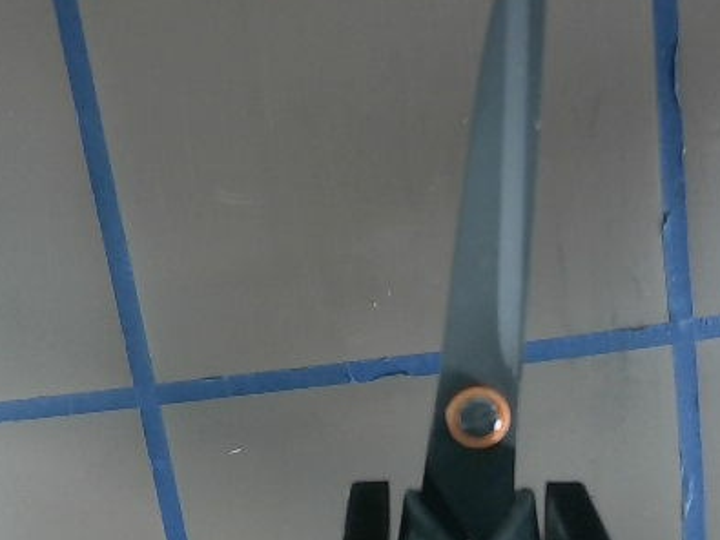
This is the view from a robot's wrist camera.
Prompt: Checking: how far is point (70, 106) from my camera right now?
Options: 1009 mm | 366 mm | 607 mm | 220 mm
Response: 366 mm

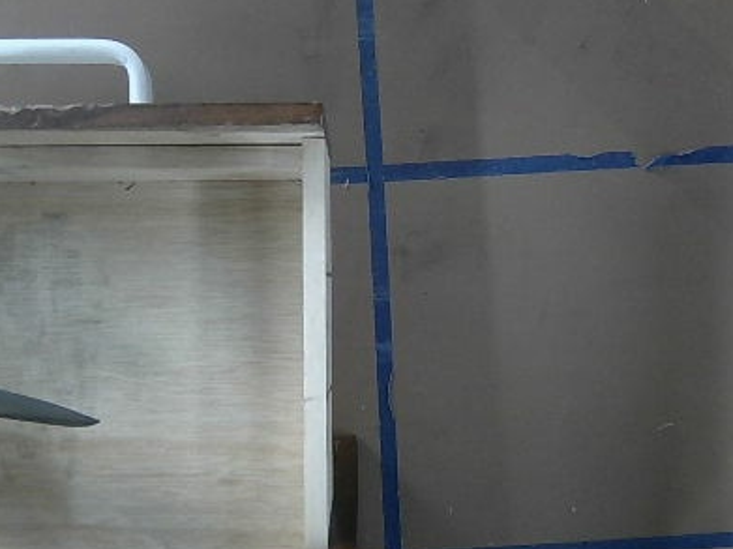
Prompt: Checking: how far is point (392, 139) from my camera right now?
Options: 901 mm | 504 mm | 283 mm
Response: 504 mm

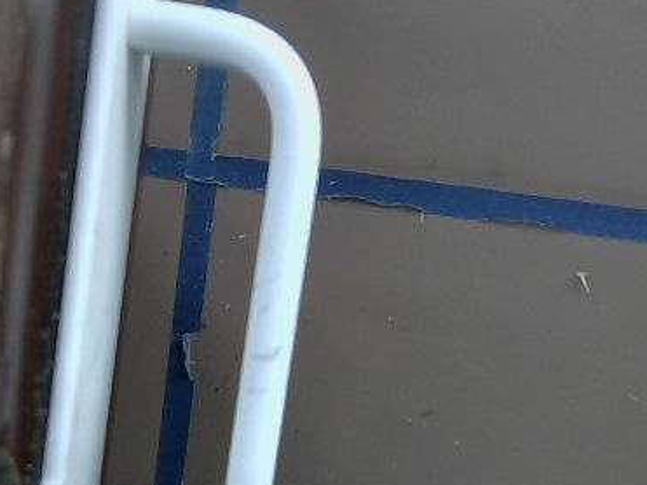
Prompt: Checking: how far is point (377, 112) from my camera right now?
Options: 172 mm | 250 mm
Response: 250 mm

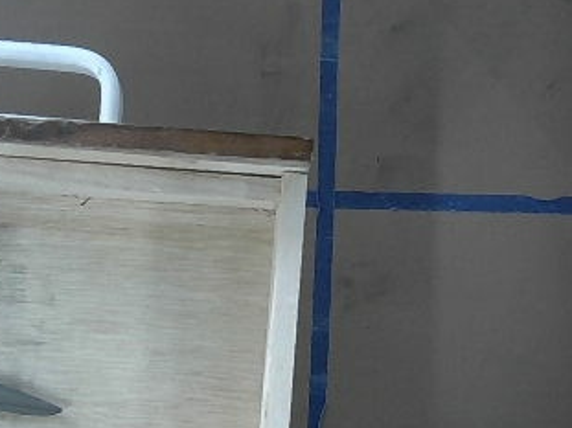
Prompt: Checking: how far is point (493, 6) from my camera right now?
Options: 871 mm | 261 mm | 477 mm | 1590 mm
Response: 477 mm

